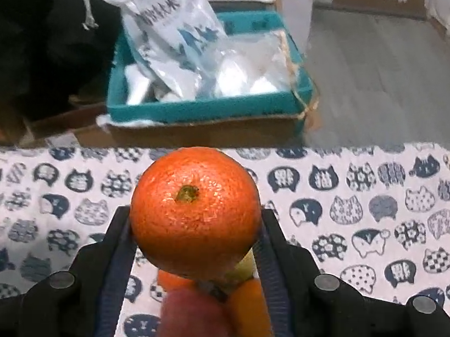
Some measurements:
Operator: Judging by the image, how wide do you think the large orange seen at x=194, y=215 is in centimeters? Leave out the unit.
Robot: 4.0
Operator: How far apart, point to point, are the large orange seen at x=194, y=215 and the small orange seen at x=246, y=304 in centimeters? Leave out the unit.
Robot: 22.0
Operator: Which is further into the scene, the small orange seen at x=246, y=304 or the large orange seen at x=194, y=215?
Robot: small orange
